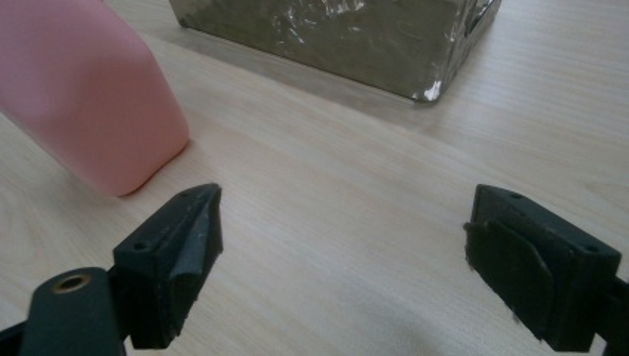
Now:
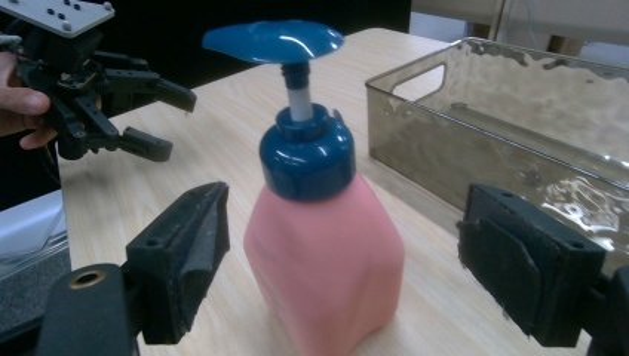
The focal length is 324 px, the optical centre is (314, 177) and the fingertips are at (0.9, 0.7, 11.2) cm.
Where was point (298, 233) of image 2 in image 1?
out of view
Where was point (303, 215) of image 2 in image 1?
out of view
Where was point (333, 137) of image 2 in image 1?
out of view
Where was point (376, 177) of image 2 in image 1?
[185, 42]
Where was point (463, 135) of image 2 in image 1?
out of view
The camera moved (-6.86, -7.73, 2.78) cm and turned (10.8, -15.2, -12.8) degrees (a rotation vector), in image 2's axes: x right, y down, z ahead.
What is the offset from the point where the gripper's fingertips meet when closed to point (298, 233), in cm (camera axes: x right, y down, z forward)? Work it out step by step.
Same point in image 1: out of view, so can't triangulate
Estimated depth ≈ 12.7 cm
Right of the camera = (x - centre x) · depth / focal length = (298 - 314) · 12.7 / 324 = -0.6 cm
Down from the camera = (y - centre y) · depth / focal length = (233 - 177) · 12.7 / 324 = 2.2 cm
From the fingertips = (right, down, depth) - fingertips = (-0.6, 2.2, 12.7) - (0.9, 0.7, 11.2) = (-1.5, 1.5, 1.5) cm
Would the fingertips close on that exact spot? no
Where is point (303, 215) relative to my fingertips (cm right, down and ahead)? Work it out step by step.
Same point in image 1: out of view, so can't triangulate
Estimated depth ≈ 12.5 cm
Right of the camera = (x - centre x) · depth / focal length = (303 - 314) · 12.5 / 324 = -0.4 cm
Down from the camera = (y - centre y) · depth / focal length = (215 - 177) · 12.5 / 324 = 1.5 cm
From the fingertips = (right, down, depth) - fingertips = (-0.4, 1.5, 12.5) - (0.9, 0.7, 11.2) = (-1.3, 0.8, 1.3) cm
Would the fingertips close on that exact spot? maybe
